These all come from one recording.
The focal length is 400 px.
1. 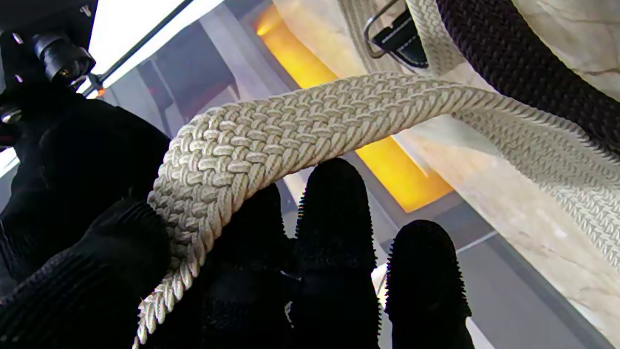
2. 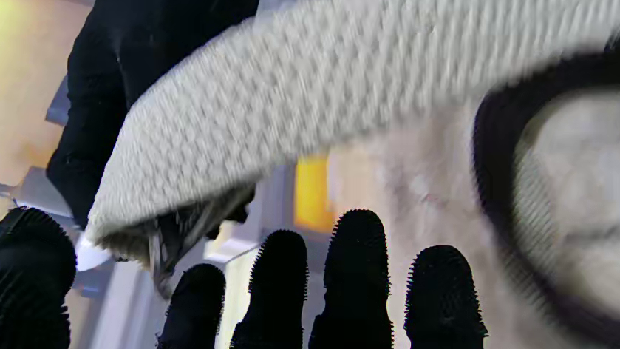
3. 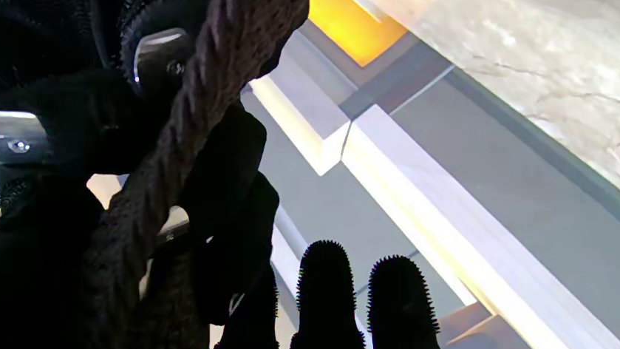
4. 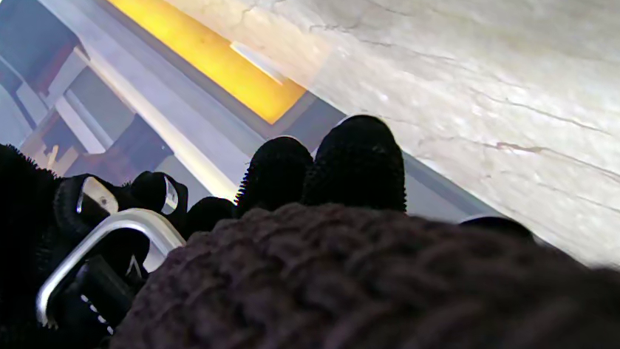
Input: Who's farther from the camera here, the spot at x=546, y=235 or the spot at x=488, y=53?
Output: The spot at x=546, y=235
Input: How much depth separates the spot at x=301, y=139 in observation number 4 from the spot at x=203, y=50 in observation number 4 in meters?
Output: Roughly 0.113 m
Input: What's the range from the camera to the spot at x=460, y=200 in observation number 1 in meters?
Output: Roughly 0.541 m
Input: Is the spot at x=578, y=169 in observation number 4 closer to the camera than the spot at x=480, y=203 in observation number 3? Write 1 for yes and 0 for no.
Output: 1
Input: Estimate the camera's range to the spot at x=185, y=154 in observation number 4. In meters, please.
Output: Roughly 0.555 m
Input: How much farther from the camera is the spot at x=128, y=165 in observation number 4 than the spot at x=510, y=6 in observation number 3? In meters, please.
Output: 0.276 m
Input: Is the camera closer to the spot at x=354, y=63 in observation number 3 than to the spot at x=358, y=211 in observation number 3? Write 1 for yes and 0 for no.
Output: 0
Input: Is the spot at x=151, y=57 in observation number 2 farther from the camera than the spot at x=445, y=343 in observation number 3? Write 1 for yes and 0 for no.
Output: 0
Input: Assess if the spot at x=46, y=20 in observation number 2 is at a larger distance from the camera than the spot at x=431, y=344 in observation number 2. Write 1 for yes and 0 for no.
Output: 1
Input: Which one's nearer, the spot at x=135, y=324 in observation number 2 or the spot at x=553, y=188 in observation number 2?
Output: The spot at x=553, y=188 in observation number 2
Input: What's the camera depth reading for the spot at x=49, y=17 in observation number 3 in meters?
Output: Roughly 0.111 m
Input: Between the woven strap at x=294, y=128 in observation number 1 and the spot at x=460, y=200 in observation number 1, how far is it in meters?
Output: Roughly 0.475 m
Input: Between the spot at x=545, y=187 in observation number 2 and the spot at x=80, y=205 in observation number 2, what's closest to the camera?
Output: The spot at x=80, y=205 in observation number 2
